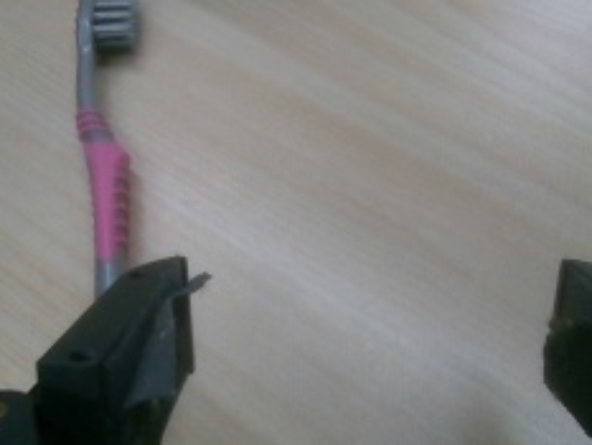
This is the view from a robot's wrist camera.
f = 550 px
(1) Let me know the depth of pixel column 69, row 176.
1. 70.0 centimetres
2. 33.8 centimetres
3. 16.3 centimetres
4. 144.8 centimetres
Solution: 3
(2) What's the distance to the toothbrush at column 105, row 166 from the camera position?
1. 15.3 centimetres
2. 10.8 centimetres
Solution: 1
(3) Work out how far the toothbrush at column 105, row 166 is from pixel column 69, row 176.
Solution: 1.8 centimetres.
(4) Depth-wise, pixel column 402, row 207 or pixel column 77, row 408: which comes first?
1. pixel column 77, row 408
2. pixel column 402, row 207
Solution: 1
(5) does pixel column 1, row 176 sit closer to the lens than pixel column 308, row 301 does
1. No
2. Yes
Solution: 1
